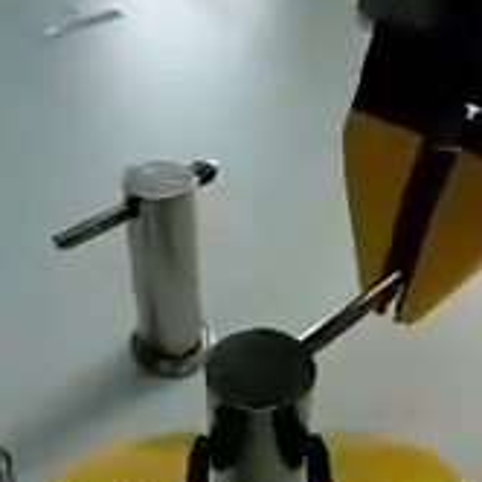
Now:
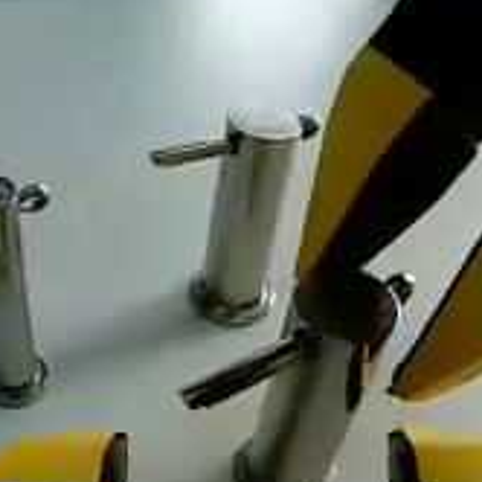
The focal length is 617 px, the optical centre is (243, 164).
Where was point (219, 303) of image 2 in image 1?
[161, 355]
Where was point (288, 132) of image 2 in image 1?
[184, 185]
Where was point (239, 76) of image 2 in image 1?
[151, 115]
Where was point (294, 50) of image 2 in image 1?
[204, 76]
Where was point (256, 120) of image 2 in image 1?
[152, 179]
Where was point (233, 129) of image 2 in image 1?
[130, 193]
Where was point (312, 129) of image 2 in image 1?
[209, 175]
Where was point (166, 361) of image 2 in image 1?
[120, 423]
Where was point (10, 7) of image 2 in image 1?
out of view
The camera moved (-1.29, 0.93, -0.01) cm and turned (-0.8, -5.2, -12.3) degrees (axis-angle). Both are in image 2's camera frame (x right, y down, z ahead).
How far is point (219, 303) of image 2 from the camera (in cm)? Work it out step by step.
Match in image 1: (161, 355)
Lens distortion: too large to triangulate
Depth ≈ 18.3 cm
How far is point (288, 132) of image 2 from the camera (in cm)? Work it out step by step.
Match in image 1: (184, 185)
Lens distortion: small
Without the rotation = (184, 185) rotated by (0.8, 5.2, 12.3) degrees = (238, 169)
Shift in x = 238 - 288 = -50 px
Pixels from centre = 238 - 243 = -5 px
Depth = (focal length · move right - pixels from centre · move ahead) / shift = (617 · (-1.29) - (-5) · (-0.01)) / (-50) = (-795.93 - 0.05) / (-50) = -795.98 / (-50) = 15.9 cm
